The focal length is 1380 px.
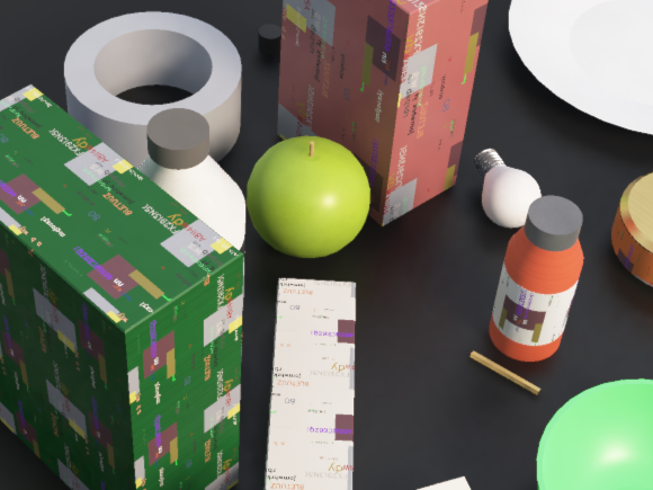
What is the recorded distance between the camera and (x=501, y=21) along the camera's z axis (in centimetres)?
102.4

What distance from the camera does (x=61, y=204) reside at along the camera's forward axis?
2.024ft

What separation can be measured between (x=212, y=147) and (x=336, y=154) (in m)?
0.107

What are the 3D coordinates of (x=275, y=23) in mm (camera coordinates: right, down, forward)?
(-37, -162, 1006)

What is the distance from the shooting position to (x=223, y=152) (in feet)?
2.963

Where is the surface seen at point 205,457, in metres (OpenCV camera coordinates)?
(-0.060, 0.106, 0.690)

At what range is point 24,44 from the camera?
972 millimetres

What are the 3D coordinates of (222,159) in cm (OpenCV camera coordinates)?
(-6.8, -5.6, 90.5)

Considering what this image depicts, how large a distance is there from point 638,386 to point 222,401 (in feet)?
0.754

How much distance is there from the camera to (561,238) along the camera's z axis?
737mm

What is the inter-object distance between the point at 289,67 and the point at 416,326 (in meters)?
0.186

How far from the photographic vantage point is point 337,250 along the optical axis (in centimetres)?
83.3

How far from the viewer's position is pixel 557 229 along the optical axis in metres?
0.738

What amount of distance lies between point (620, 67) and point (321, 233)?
30.7 cm

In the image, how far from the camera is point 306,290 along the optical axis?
0.784 metres

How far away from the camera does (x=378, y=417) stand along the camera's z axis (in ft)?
2.528
